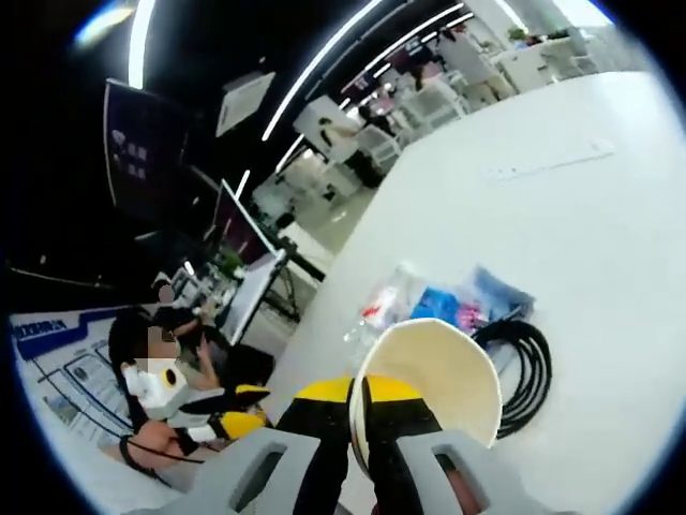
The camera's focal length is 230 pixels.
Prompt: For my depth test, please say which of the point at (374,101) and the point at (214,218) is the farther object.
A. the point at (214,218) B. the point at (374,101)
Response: B.

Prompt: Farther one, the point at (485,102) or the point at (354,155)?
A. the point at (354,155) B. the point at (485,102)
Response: A.

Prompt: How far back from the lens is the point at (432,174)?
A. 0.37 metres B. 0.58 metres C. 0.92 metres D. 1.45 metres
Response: B.

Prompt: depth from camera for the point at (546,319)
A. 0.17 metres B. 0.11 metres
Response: A.

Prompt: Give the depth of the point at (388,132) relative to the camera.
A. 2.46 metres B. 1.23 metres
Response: A.

